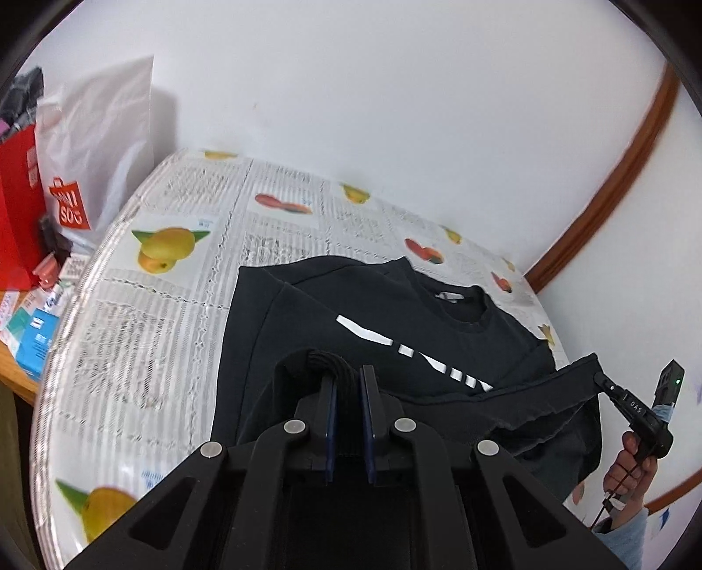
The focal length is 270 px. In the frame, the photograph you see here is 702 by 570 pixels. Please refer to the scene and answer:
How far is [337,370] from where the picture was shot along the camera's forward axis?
0.11 metres

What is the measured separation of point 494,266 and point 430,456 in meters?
0.63

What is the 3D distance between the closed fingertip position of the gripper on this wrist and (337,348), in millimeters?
94

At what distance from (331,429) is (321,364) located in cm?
3.9

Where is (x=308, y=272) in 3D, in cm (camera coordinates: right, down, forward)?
(-4.0, -3.1, 26.7)

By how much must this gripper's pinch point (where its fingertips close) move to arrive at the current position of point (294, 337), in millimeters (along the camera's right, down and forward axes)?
(-43, -7, 79)

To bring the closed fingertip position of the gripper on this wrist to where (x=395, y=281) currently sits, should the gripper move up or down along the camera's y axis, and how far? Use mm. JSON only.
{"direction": "up", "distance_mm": 60}

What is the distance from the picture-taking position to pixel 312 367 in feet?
0.38

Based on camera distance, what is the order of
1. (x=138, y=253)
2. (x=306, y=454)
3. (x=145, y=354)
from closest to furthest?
(x=306, y=454), (x=145, y=354), (x=138, y=253)

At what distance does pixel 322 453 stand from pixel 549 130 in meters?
0.68

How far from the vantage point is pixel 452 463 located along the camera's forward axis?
0.06 metres

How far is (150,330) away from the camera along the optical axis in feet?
0.55

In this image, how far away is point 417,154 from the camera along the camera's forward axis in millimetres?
433

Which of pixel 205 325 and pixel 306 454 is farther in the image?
pixel 205 325

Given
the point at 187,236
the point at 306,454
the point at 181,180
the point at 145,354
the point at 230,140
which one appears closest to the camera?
the point at 306,454

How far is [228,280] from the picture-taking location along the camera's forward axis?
9.16 inches

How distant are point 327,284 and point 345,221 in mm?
158

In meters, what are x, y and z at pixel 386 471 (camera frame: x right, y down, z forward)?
(0.010, 0.045, 0.062)

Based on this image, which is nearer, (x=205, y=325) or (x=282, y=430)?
(x=282, y=430)

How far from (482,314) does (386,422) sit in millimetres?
358

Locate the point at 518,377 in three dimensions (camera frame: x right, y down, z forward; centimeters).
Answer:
(23.9, 10.5, 31.6)

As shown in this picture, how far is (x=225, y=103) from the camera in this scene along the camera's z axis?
0.31 meters

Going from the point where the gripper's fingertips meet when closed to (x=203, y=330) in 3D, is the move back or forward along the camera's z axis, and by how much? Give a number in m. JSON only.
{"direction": "forward", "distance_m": 0.064}

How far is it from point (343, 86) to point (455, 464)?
465mm

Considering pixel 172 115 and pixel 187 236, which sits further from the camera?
pixel 172 115

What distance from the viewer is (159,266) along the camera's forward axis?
19.9 cm

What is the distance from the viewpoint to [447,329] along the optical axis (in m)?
0.31
